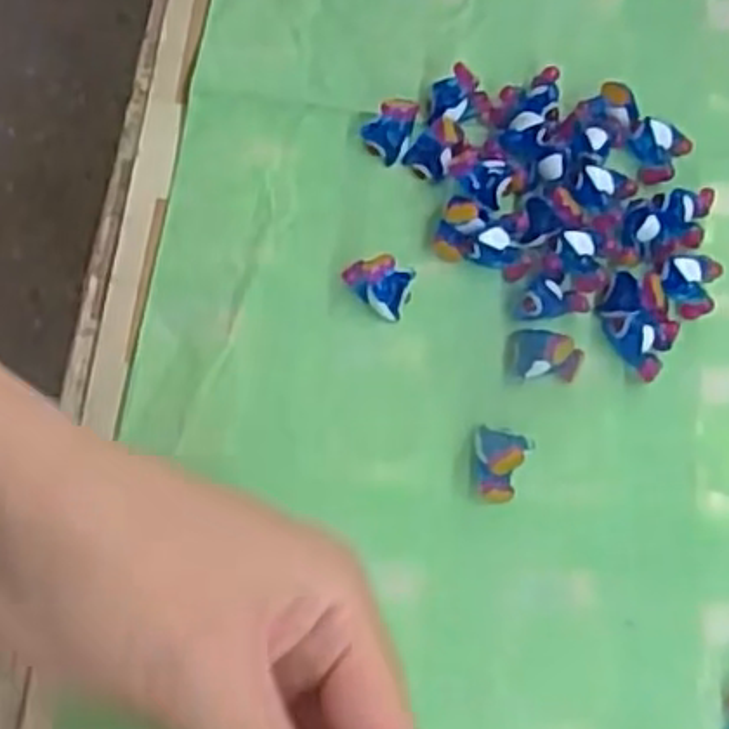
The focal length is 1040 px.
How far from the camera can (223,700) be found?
20.1 centimetres

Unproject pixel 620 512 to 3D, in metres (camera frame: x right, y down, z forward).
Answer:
(0.079, 0.045, 0.321)

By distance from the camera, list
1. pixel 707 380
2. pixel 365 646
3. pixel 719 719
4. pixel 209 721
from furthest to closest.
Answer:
pixel 707 380 → pixel 719 719 → pixel 365 646 → pixel 209 721

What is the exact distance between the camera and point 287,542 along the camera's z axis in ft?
0.732

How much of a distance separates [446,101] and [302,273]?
0.256 feet

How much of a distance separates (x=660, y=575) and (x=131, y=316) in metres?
0.183

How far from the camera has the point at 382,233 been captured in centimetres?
34.7

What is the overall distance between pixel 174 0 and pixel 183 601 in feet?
0.810

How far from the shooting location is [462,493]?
0.320 metres

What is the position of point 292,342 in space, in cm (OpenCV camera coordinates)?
(-2.3, -0.7, 33.3)

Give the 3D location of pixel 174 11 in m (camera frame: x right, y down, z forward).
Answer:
(-0.069, -0.128, 0.370)

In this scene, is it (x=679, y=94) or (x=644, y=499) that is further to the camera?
(x=679, y=94)

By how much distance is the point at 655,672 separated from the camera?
30.7 cm

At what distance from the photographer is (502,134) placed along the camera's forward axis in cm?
34.6

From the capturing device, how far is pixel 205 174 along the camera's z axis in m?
0.350

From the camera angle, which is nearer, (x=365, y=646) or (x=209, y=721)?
(x=209, y=721)

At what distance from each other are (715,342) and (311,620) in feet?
0.602

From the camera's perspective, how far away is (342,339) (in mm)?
334

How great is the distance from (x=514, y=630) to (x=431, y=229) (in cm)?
12.9

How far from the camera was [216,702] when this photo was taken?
20.1 cm

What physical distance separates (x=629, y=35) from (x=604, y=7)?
0.046ft

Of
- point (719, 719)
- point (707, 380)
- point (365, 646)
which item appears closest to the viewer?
point (365, 646)

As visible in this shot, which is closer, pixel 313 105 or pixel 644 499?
pixel 644 499
